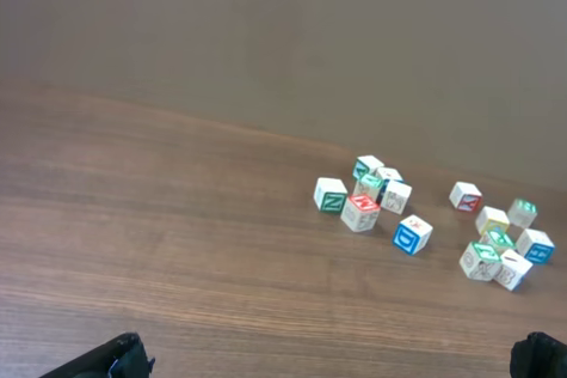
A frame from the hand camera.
1. If I'm looking through this camera, how far away is the blue-faced cube at 413,229? Round it.
about 43cm
2. For the blue-faced cube at 413,229, what's the left/right correction for the gripper? Round it.
right by 8cm
